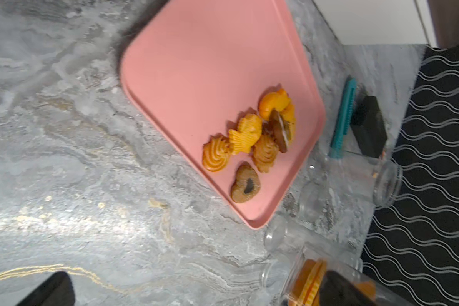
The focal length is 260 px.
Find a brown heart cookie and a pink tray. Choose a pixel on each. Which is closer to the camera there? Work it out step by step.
Brown heart cookie: at (245, 188), depth ≈ 34.0 cm
Pink tray: at (217, 50), depth ≈ 28.1 cm
Depths: 28.1 < 34.0
Answer: pink tray
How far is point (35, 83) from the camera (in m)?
0.19
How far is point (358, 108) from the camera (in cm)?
51.2
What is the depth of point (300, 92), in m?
0.39
